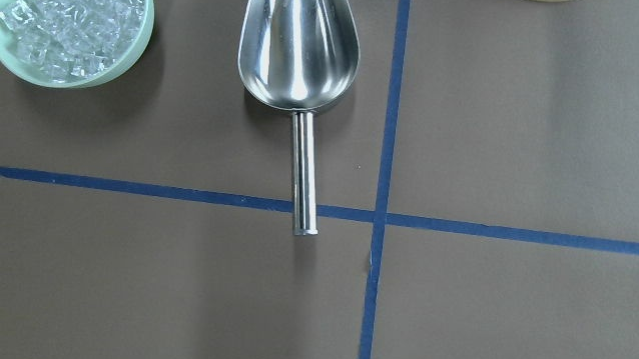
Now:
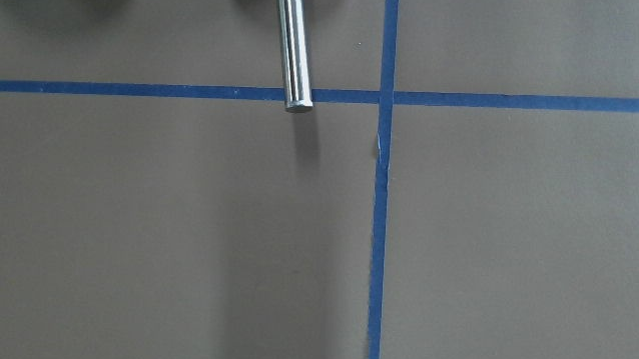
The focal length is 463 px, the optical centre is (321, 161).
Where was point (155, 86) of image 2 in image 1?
[166, 188]
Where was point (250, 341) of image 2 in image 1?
out of view
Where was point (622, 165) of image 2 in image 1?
[581, 295]
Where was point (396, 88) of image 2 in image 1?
[389, 210]
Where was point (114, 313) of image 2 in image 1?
out of view
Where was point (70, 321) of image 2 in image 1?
out of view
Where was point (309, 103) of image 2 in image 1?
[315, 231]
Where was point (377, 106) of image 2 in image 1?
[371, 225]
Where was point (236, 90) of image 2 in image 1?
[243, 199]
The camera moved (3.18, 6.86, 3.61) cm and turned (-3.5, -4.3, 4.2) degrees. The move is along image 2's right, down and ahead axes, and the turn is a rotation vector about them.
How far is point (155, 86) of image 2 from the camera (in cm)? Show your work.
Match in image 1: (166, 188)
Lens distortion: small
Corrected for the turn = (166, 188) rotated by (3.5, 4.3, -4.2) degrees = (205, 169)
Shift in y = 169 - 86 = 83 px
Pixels from centre = 169 - 161 = 8 px
Depth = (focal length × move down - pixels from centre × move ahead) / shift = (463 × 6.86 - 8 × 3.61) / 83 = (3176.18 - 28.88) / 83 = 3147.3 / 83 = 37.9 cm
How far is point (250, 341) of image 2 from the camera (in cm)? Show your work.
Match in image 1: out of view, so can't triangulate
Estimated depth ≈ 36.3 cm
